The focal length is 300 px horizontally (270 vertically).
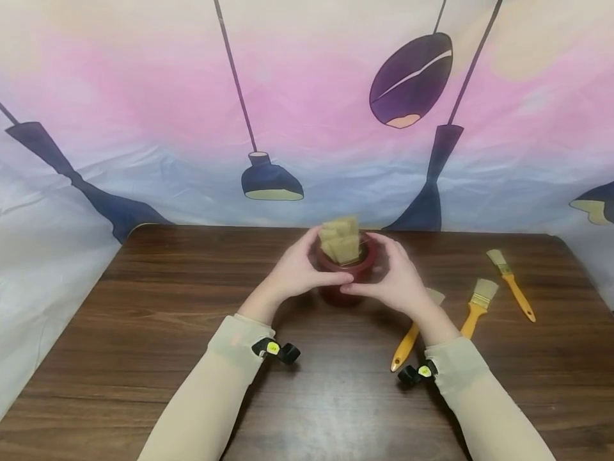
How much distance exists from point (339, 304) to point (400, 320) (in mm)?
118

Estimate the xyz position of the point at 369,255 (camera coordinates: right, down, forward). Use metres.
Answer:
(0.101, 0.046, 0.482)

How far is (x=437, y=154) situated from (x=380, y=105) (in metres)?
0.151

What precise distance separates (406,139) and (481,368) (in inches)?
14.67

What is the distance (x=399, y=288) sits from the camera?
1.461 feet

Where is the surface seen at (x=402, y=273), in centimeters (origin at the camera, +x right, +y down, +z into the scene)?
(14.9, 7.4, 45.4)

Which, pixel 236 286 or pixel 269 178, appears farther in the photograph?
pixel 236 286

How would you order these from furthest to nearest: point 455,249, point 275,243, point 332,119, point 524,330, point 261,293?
point 275,243
point 455,249
point 524,330
point 261,293
point 332,119

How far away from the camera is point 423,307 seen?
1.395 feet

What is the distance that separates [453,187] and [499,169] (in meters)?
0.078

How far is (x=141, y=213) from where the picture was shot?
0.703 meters

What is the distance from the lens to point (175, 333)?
1.816 feet

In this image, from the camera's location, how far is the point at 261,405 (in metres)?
0.456

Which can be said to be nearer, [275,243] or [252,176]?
[252,176]

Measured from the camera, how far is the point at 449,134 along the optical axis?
436mm

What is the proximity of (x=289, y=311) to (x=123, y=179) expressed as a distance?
0.398 meters

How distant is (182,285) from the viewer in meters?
0.628

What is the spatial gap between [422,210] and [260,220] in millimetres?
361

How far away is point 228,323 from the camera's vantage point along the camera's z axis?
1.428 ft

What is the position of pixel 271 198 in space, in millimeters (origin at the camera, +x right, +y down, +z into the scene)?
(-68, -70, 595)

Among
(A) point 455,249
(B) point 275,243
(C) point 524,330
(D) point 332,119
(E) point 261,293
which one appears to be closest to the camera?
(D) point 332,119

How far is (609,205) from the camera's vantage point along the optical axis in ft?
1.588
